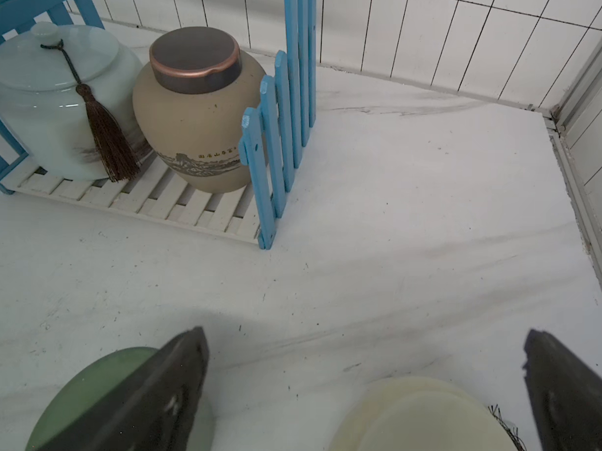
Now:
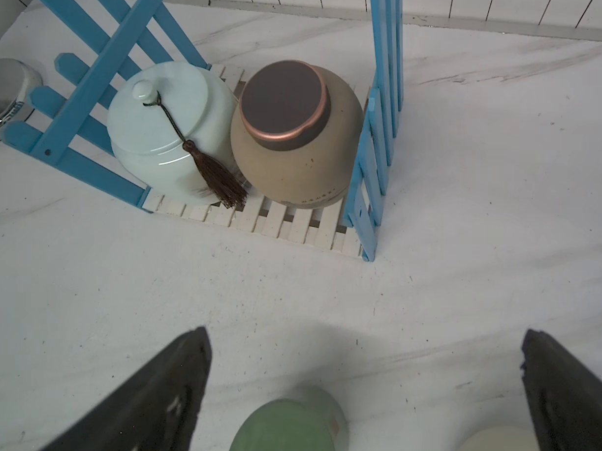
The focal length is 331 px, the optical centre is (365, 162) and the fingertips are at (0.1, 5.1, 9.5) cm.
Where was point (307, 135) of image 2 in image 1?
[214, 82]
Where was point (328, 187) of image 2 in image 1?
[228, 142]
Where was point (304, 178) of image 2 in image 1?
[206, 123]
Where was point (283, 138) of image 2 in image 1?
[190, 76]
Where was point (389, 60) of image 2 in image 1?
[300, 41]
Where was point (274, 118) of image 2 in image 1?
[184, 60]
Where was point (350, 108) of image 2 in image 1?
[259, 75]
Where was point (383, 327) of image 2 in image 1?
[271, 312]
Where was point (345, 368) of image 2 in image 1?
[221, 357]
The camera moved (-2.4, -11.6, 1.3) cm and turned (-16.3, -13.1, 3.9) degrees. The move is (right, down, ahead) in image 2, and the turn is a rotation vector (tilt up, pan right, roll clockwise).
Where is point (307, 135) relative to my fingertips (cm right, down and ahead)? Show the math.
Same point in image 1: (214, 82)
Lens distortion: small
With the camera's turn undone = (214, 82) rotated by (16.3, 13.1, -3.9) degrees = (279, -8)
Parallax in y = -8 − 135 = -143 px
Pixels from centre = -8 − 162 = -170 px
Depth = (focal length × move down − pixels from centre × move ahead) / parallax = (331 × (-11.6) − (-170) × 1.3) / (-143) = (-3839.6 − (-221)) / (-143) = -3618.6 / (-143) = 25.3 cm
Right of the camera ≈ -4.4 cm
Down from the camera ≈ -1.9 cm
From the fingertips = (right, down, depth) − fingertips = (-4.4, -1.9, 25.3) − (0.1, 5.1, 9.5) = (-4.5, -7.0, 15.8) cm
Is that point where the fingertips would close? no
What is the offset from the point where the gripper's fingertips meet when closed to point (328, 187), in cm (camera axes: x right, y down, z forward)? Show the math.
Same point in image 1: (228, 142)
Lens distortion: small
With the camera's turn undone = (228, 142) rotated by (16.3, 13.1, -3.9) degrees = (302, 55)
Parallax in y = 55 − 187 = -132 px
Pixels from centre = 55 − 162 = -107 px
Depth = (focal length × move down − pixels from centre × move ahead) / parallax = (331 × (-11.6) − (-107) × 1.3) / (-132) = (-3839.6 − (-139.1)) / (-132) = -3700.5 / (-132) = 28.0 cm
Right of the camera ≈ -3.1 cm
Down from the camera ≈ 1.9 cm
From the fingertips = (right, down, depth) − fingertips = (-3.1, 1.9, 28.0) − (0.1, 5.1, 9.5) = (-3.2, -3.2, 18.5) cm
Is that point where the fingertips would close? no
